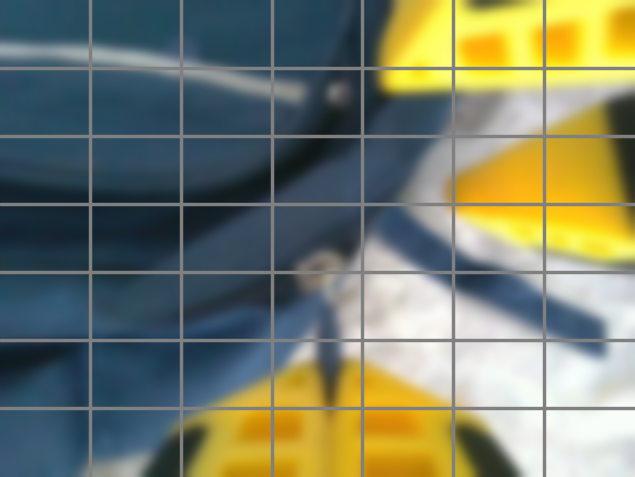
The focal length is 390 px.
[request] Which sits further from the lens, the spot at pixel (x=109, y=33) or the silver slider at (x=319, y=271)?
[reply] The spot at pixel (x=109, y=33)
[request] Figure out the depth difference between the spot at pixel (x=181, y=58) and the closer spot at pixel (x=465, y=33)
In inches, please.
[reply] 3.2in
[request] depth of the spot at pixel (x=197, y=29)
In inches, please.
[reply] 6.1in
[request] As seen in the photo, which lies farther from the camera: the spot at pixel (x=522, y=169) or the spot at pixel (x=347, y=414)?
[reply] The spot at pixel (x=522, y=169)
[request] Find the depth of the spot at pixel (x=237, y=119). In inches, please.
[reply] 5.8in
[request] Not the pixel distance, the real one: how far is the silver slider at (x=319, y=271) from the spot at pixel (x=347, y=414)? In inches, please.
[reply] 2.0in
